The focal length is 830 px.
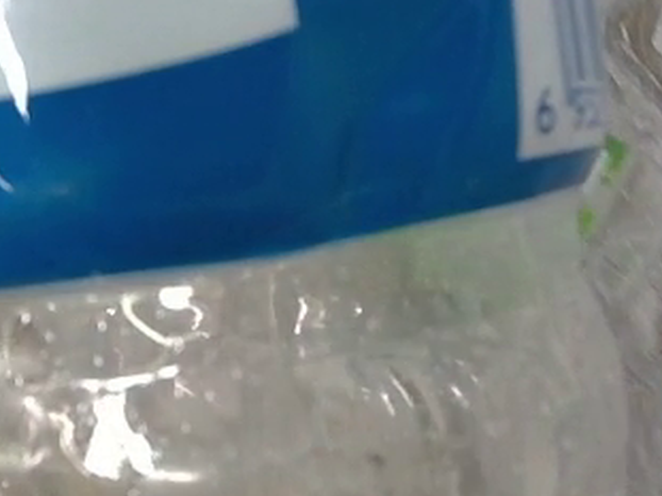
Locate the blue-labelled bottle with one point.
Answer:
(118,43)

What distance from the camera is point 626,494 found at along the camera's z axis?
28.2 centimetres

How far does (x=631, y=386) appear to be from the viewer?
0.977ft

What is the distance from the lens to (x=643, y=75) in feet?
1.16

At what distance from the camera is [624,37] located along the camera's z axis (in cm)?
35.7

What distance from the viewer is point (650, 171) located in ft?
1.10

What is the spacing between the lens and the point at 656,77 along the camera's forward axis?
35.3 centimetres

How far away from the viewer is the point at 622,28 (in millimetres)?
358
